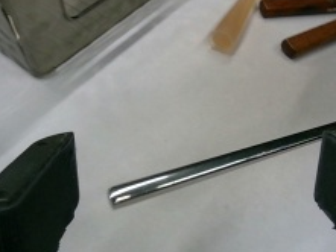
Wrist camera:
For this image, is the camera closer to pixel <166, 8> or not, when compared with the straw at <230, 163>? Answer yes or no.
No

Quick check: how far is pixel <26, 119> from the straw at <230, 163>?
Approximately 137 millimeters.

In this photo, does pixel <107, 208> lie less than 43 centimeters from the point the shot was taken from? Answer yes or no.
Yes

